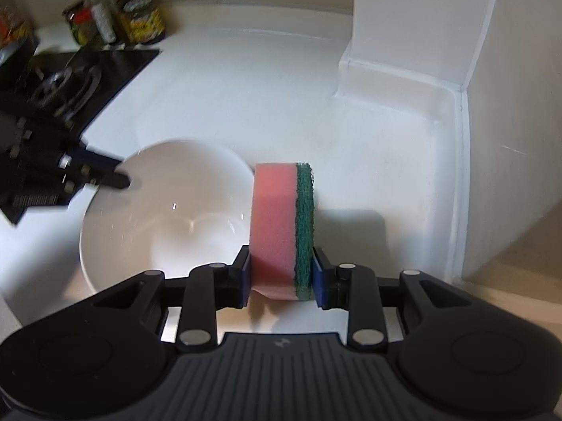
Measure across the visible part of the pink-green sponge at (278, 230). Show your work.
Physical span ~ 2.9 cm
Edge pixels: (250, 230), (313, 232)
Apparent span = sqrt((313 - 250)**2 + (232 - 230)**2) = 63 px
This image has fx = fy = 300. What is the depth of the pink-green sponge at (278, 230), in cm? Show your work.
Distance = focal length * physical span / apparent span = 300 * 2.9 / 63 = 13.8 cm
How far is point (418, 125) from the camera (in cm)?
33.4
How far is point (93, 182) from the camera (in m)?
0.207
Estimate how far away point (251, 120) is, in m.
0.361
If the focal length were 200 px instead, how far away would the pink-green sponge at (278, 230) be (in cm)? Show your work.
Distance = focal length * physical span / apparent span = 200 * 2.9 / 63 = 9.2 cm
